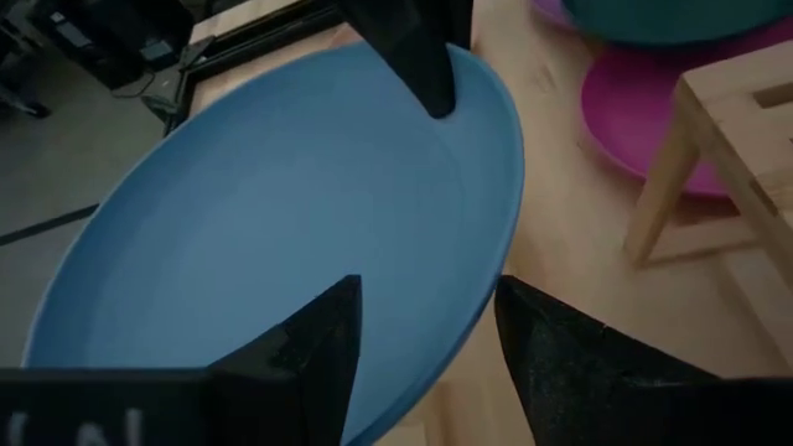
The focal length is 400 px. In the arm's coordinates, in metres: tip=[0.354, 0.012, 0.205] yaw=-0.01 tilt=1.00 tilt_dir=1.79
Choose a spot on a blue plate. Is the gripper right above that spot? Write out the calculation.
Blue plate: pixel (312, 185)
Going straight down, the gripper lands at: (447, 314)
Error right in the image ≈ -0.060 m
Error up in the image ≈ 0.074 m
Image right, in the arm's axes = (cos(yaw), sin(yaw)) = (cos(-0.01), sin(-0.01)) = (1.000, -0.010)
Image up, in the arm's axes = (-sin(yaw), cos(yaw)) = (0.010, 1.000)
Move = error right · image right + error up · image up = -0.060 · (1.000, -0.010) + 0.074 · (0.010, 1.000) = (-0.059, 0.075) m
New position = tip + move = (0.354, 0.012) + (-0.059, 0.075) = (0.295, 0.087) m
Distance to move = √((-0.059)² + 0.075²) = 0.095 m
Lined up (within 0.02 m)? 0.095 ≥ 0.02, so no
